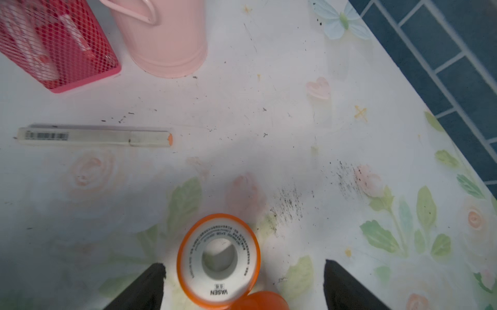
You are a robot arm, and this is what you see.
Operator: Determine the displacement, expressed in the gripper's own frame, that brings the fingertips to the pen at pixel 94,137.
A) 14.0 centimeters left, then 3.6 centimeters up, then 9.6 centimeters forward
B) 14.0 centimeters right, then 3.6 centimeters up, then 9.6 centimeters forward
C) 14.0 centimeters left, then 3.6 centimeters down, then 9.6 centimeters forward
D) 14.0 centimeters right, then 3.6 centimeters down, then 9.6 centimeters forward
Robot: A) 14.0 centimeters left, then 3.6 centimeters up, then 9.6 centimeters forward
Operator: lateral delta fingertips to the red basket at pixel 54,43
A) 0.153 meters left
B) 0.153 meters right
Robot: A) 0.153 meters left
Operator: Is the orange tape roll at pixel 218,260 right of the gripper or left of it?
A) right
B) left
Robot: B) left
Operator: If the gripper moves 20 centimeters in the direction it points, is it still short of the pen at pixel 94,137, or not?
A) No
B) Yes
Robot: A) No
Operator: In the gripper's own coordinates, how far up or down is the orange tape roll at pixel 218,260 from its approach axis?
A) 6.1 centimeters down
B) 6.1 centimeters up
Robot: A) 6.1 centimeters down
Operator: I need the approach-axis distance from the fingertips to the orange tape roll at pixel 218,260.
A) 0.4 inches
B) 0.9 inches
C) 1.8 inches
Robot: C) 1.8 inches
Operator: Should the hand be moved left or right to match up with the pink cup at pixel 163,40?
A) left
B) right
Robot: A) left
